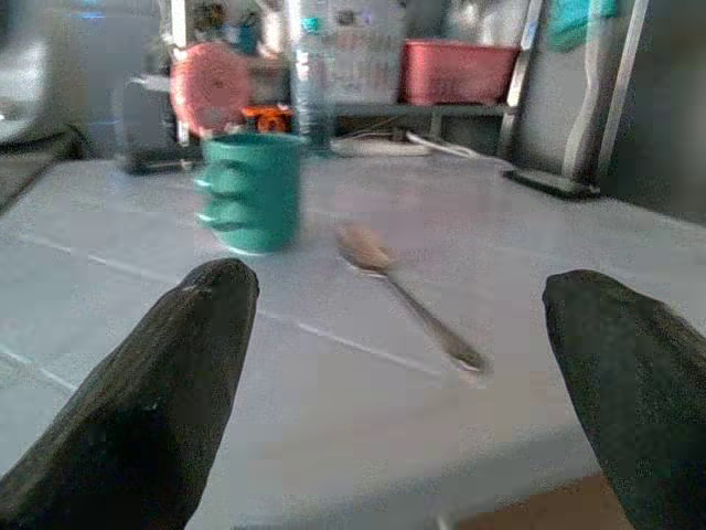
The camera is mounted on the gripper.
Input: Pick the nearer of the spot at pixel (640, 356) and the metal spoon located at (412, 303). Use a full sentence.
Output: Out of the spot at pixel (640, 356) and the metal spoon located at (412, 303), closest to the camera is the spot at pixel (640, 356).
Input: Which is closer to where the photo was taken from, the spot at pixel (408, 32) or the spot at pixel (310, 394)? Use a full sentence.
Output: Comparing the spot at pixel (408, 32) and the spot at pixel (310, 394), the smaller distance from the camera belongs to the spot at pixel (310, 394).
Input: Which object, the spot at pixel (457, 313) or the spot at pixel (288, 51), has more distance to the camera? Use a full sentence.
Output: As for the spot at pixel (457, 313) and the spot at pixel (288, 51), the farther away is the spot at pixel (288, 51).
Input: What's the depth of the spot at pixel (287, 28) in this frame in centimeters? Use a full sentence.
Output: The distance from the camera to the spot at pixel (287, 28) is 81.7 cm.
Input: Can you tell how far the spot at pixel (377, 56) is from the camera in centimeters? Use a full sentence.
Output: Seen from the camera, the spot at pixel (377, 56) lies at a depth of 84.7 cm.
